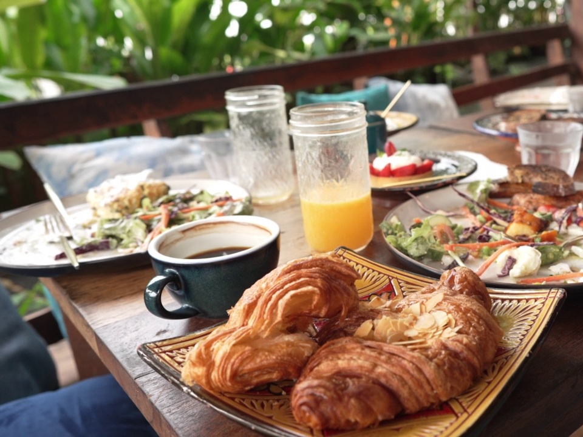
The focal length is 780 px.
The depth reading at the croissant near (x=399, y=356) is 0.46 m.
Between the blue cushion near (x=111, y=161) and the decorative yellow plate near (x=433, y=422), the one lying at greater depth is the blue cushion.
